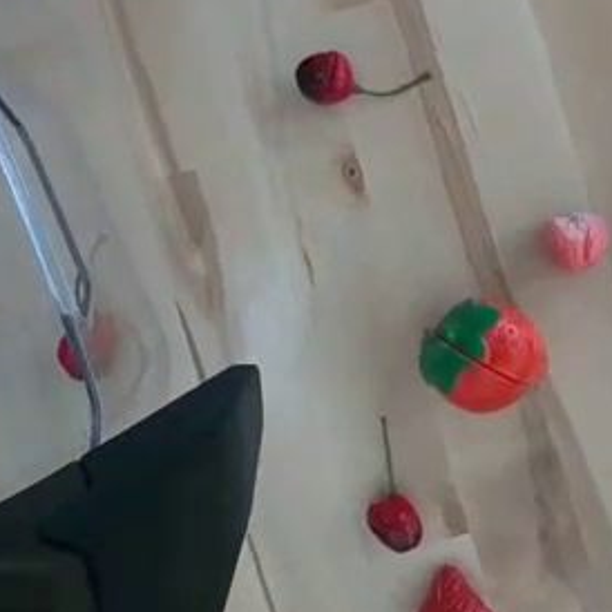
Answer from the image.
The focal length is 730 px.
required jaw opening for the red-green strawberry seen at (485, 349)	4.1 centimetres
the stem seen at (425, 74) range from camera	30.4 centimetres
